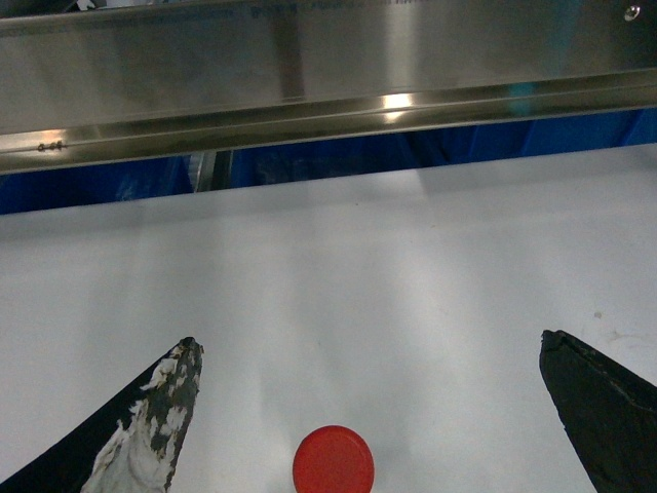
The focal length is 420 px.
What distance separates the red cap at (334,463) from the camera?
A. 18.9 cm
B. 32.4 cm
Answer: A.
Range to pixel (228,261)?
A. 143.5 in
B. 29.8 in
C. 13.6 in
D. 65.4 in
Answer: C.
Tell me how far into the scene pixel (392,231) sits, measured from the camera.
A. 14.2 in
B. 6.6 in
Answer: A.
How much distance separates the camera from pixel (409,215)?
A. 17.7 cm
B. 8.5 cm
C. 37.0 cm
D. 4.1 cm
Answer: C.
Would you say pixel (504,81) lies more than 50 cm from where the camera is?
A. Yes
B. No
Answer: B.
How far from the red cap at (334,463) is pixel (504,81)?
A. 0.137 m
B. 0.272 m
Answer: B.
